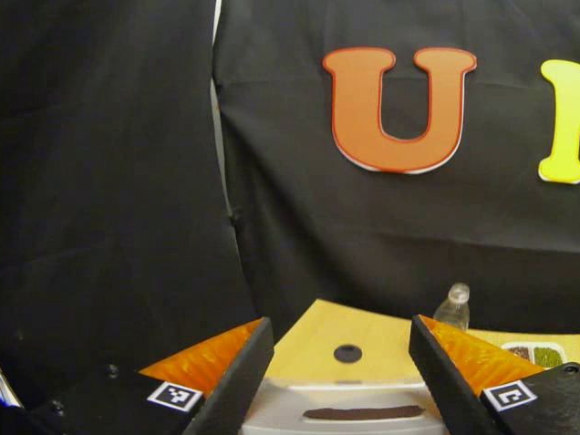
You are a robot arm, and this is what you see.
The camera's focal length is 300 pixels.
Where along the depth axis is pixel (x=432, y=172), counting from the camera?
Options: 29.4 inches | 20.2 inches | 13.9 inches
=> 20.2 inches
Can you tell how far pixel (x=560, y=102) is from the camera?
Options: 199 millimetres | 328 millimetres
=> 328 millimetres
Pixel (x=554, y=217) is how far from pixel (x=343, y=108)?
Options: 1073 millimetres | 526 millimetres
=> 526 millimetres
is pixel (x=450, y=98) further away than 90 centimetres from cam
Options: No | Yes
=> No
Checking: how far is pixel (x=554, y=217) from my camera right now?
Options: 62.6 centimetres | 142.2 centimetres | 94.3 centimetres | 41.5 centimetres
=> 41.5 centimetres
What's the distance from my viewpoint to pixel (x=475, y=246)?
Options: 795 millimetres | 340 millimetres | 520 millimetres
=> 520 millimetres
